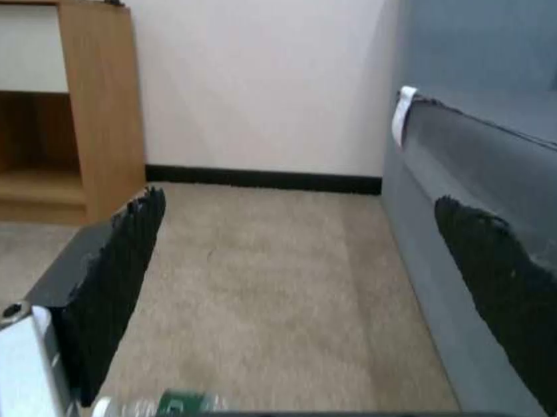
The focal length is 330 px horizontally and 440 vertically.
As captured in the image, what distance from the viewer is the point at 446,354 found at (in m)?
0.498

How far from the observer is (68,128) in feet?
3.728

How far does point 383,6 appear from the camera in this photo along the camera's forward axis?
96.7 centimetres

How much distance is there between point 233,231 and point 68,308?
82.7cm

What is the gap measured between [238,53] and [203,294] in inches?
24.89

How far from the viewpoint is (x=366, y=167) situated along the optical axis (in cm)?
109.8

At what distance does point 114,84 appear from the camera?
95.1 centimetres

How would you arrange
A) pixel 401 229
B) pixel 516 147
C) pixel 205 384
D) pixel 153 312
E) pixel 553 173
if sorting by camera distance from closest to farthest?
pixel 553 173 → pixel 516 147 → pixel 205 384 → pixel 153 312 → pixel 401 229

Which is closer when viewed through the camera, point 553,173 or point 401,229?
point 553,173

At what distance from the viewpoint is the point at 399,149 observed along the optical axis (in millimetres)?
720

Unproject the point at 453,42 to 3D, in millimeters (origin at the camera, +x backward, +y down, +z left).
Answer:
(-817, -315, -440)

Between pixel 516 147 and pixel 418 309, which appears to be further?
pixel 418 309

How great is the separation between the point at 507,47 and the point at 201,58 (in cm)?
85.8

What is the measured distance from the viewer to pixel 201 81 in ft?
3.535

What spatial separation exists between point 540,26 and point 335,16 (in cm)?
51.0

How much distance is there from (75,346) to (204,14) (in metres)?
1.089

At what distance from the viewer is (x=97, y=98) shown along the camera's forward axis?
2.876ft

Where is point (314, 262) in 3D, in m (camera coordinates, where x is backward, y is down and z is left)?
(-0.788, 0.098, -0.086)

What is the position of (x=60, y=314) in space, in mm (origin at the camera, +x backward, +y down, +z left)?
(-70, 17, 48)

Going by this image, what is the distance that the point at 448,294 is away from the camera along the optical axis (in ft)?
1.587

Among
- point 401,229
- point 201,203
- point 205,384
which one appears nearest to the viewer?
point 205,384

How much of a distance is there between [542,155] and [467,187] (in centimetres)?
11.6

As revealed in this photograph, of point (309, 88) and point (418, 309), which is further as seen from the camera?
point (309, 88)
